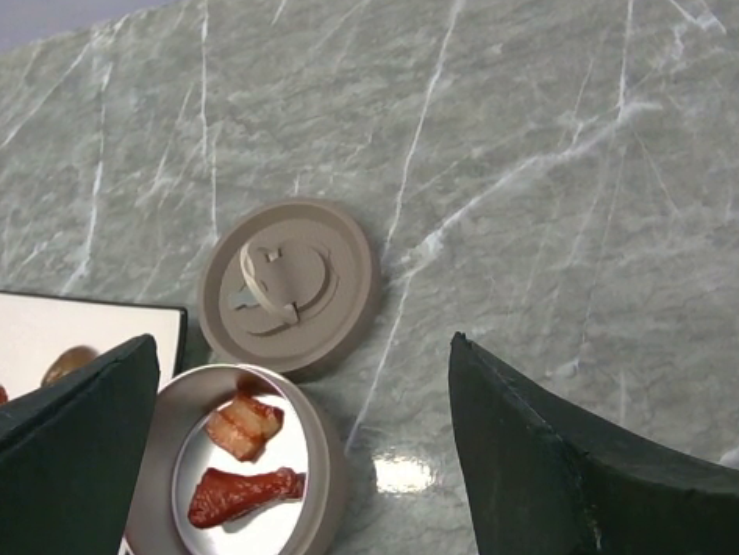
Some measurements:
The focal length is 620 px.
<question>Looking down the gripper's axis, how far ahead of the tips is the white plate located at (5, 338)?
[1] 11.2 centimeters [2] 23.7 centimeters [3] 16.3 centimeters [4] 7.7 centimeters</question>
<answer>3</answer>
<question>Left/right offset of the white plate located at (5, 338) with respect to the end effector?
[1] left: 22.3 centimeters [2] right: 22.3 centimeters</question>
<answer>1</answer>
